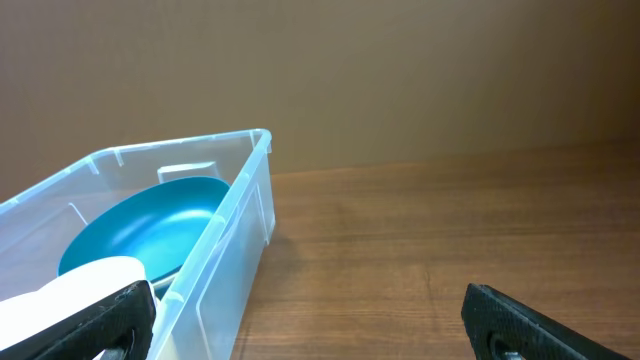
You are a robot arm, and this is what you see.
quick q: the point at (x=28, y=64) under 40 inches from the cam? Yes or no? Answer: yes
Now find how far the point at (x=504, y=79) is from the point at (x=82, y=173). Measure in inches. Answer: 26 inches
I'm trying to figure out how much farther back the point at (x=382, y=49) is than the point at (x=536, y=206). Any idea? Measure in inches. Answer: 4 inches
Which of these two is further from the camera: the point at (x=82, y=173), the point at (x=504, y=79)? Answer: the point at (x=504, y=79)
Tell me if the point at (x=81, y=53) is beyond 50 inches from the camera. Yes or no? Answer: no
